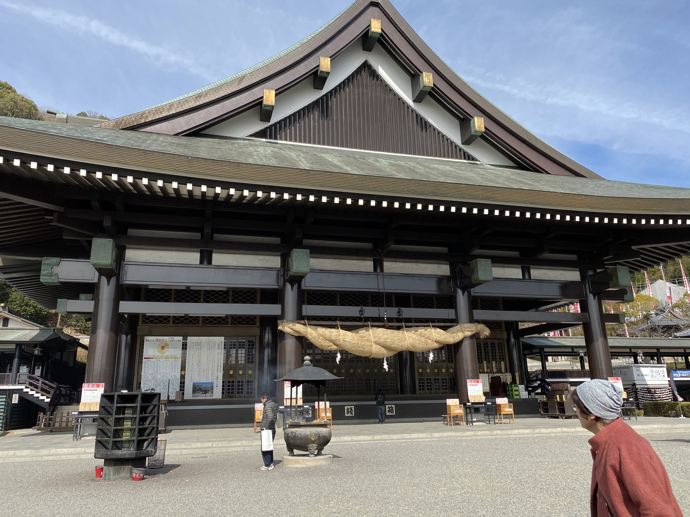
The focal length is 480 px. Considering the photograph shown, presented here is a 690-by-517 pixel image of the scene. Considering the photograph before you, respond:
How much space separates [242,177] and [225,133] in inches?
204

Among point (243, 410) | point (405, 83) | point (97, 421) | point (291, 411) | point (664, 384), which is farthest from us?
point (664, 384)

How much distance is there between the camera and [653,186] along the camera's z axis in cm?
1587

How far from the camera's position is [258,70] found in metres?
13.7

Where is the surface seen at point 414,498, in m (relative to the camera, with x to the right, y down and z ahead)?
(0.76, 2.63, 5.30)

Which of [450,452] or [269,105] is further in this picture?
[269,105]

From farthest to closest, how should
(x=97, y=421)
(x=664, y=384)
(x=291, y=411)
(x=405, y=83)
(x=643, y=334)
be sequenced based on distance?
(x=643, y=334), (x=664, y=384), (x=405, y=83), (x=291, y=411), (x=97, y=421)

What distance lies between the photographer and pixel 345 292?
579 inches

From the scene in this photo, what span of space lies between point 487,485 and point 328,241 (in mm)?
8055

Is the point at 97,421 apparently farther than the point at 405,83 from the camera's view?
No

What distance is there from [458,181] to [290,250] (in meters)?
4.54

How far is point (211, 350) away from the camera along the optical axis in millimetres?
15570

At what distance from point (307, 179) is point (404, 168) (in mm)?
3906

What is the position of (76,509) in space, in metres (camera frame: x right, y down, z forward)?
(-2.84, 2.66, 5.11)

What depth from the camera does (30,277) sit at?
1566 centimetres

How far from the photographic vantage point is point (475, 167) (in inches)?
622

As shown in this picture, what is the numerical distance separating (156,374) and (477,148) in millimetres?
12828

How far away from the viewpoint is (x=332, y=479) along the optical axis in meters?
6.39

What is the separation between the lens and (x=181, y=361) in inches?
604

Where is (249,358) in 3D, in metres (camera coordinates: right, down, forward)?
(-3.10, 3.25, 15.66)

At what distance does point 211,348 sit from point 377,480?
412 inches

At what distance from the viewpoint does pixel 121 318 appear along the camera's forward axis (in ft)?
42.8

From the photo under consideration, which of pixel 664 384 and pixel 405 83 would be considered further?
pixel 664 384
